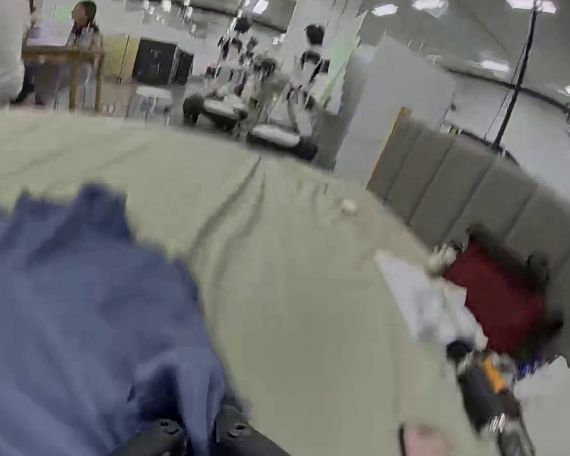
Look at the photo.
[request] depth from camera for the surface at [410, 253]
[cm]
[reply] 73
[request] the surface at [246, 79] further than 800 centimetres from cam
True or false?
[reply] false
[request] Depth check: which is nearer the camera, the surface at [286, 372] or the surface at [353, 138]?
[reply] surface at [286, 372]
[request] What's the depth of the surface at [314, 322] in this frame? [cm]
[reply] 33
[request] So how far away from us is the surface at [94, 350] in this picture? [cm]
[reply] 15
